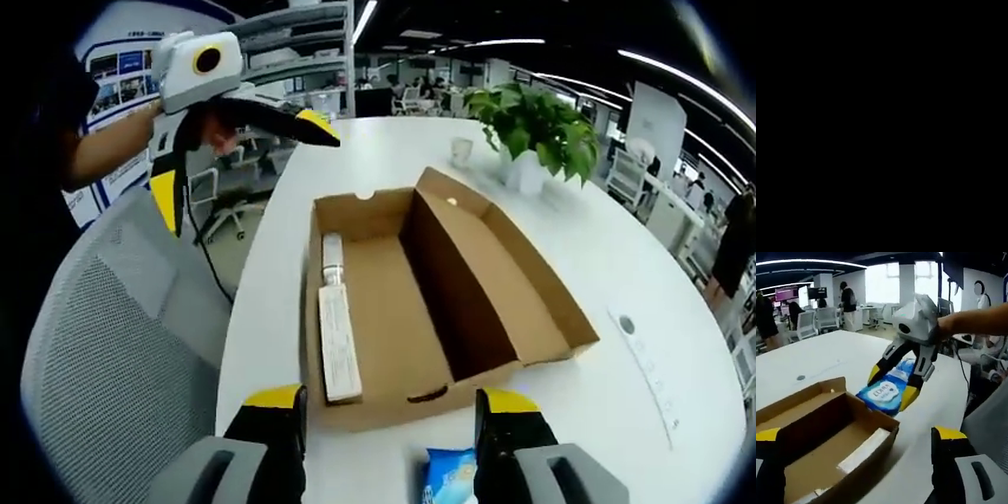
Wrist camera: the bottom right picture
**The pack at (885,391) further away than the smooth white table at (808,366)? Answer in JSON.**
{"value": false}

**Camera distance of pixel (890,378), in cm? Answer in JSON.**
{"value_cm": 49}

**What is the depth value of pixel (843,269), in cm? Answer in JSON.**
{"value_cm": 500}

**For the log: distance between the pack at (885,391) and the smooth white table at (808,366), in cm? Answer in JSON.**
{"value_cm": 42}

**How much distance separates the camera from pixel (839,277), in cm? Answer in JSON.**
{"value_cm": 556}

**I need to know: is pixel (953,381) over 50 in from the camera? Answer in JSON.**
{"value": false}

